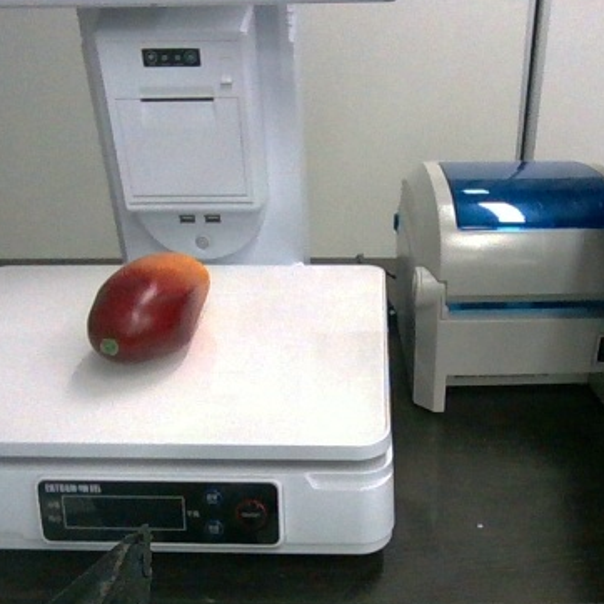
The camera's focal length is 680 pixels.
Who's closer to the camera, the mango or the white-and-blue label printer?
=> mango
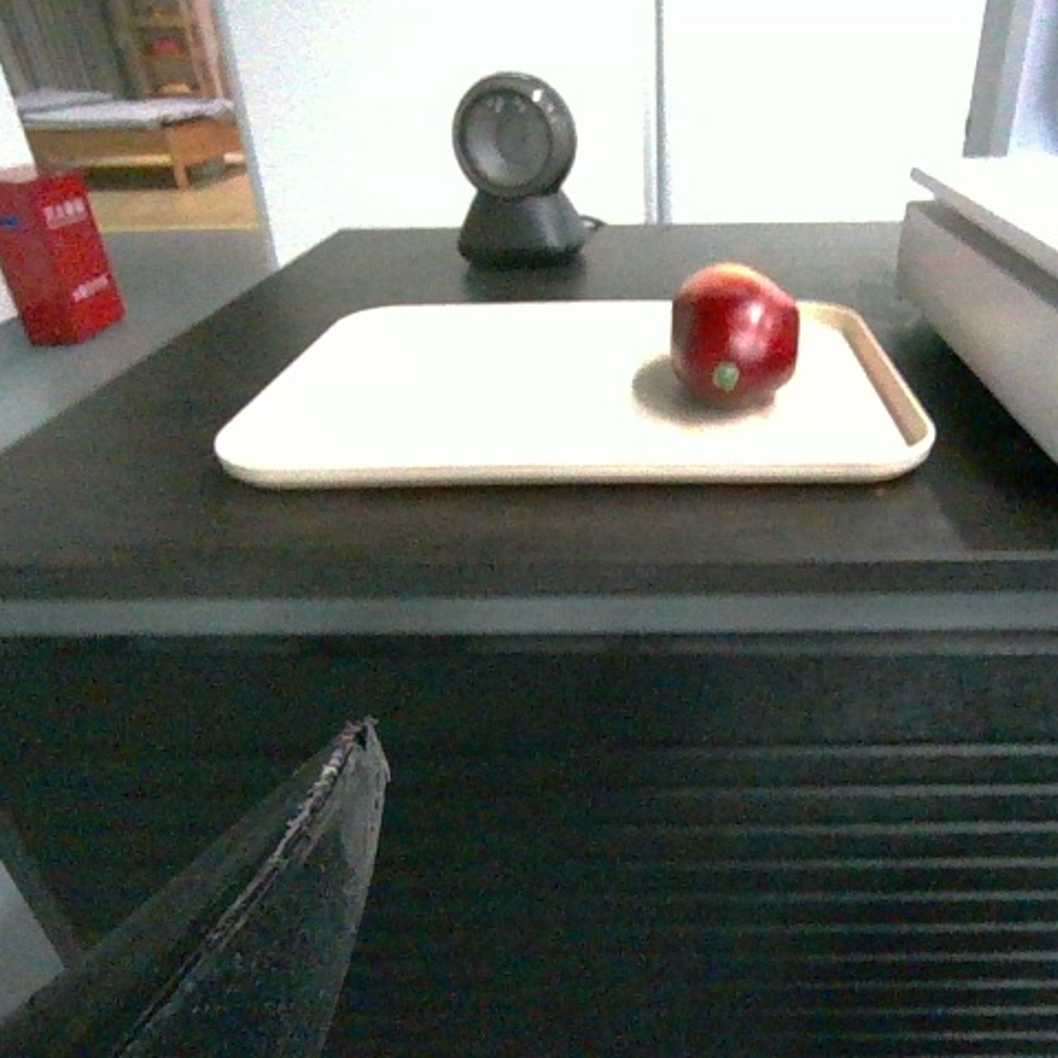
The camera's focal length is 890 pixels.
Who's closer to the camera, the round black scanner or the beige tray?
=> beige tray
